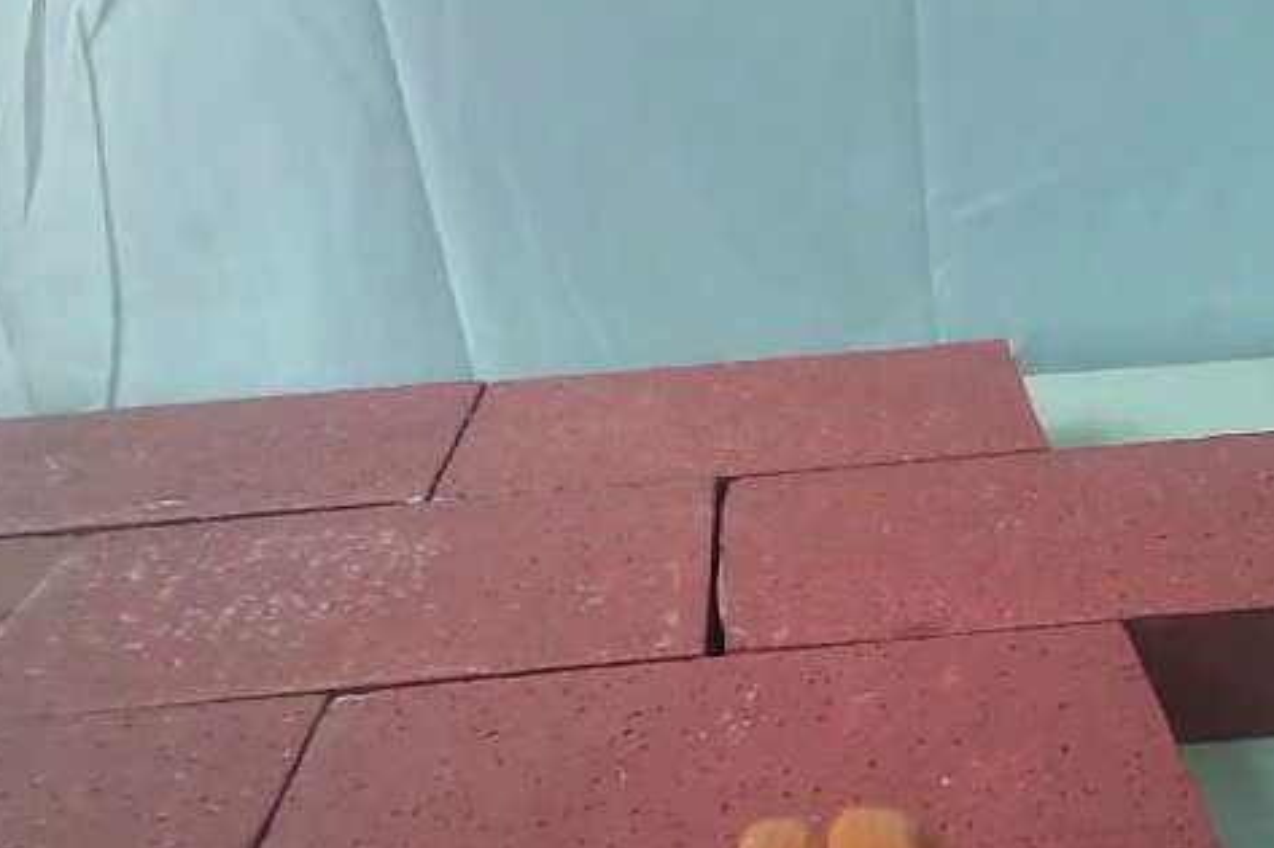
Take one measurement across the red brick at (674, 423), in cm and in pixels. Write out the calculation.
Physical size ≈ 23.1 cm
Edge pixels: (465, 441), (1024, 394)
Apparent size = sqrt((1024 - 465)^2 + (441 - 394)^2) = 561 px
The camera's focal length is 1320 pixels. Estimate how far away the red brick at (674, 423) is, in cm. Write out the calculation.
Distance from the camera = focal length * physical size / apparent size = 1320 * 23.1 / 561 = 54.4 cm
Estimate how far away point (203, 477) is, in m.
0.54
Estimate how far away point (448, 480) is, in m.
0.52
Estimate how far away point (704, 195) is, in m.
0.65
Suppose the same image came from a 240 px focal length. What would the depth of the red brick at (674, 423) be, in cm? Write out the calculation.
Distance from the camera = focal length * physical size / apparent size = 240 * 23.1 / 561 = 9.9 cm
